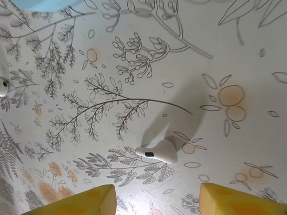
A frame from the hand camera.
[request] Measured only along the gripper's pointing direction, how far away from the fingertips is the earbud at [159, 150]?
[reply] 0.031 m more.
